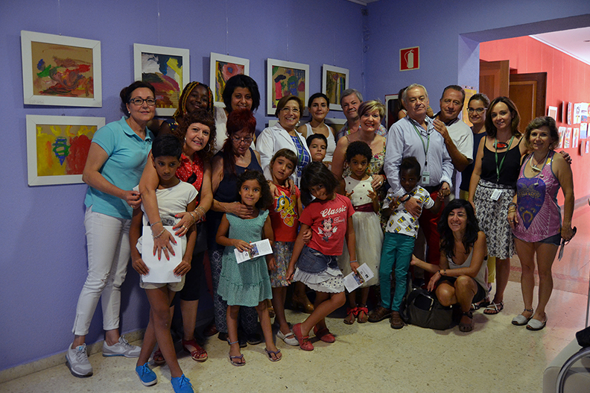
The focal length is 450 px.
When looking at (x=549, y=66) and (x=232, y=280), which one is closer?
(x=232, y=280)

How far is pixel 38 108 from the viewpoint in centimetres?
290

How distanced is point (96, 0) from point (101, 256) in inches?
68.7

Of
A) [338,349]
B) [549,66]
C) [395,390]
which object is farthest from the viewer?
[549,66]

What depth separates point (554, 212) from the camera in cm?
343

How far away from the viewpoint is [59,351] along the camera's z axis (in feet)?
10.1

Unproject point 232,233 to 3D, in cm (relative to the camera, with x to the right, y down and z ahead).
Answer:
(-42, 24, 301)

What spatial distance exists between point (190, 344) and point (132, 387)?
485mm

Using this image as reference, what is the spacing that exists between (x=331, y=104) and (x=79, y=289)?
3138mm

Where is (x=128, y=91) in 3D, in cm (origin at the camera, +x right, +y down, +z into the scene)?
(-110, -70, 300)

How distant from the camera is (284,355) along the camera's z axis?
3180 mm

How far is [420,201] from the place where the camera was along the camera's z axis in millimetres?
3528

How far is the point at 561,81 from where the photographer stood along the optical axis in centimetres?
1014

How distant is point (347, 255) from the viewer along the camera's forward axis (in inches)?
142

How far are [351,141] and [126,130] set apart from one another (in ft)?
5.95

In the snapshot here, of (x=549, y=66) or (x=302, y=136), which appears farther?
(x=549, y=66)

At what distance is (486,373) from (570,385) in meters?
1.21

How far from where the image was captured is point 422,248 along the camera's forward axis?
13.6ft

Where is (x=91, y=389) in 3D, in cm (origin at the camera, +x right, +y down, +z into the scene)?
(-124, 118, 275)

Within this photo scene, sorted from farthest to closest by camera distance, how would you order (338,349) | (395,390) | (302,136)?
(302,136)
(338,349)
(395,390)

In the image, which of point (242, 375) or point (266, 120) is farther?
point (266, 120)

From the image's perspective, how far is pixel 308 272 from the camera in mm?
3224

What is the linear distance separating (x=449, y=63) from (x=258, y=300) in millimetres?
3355
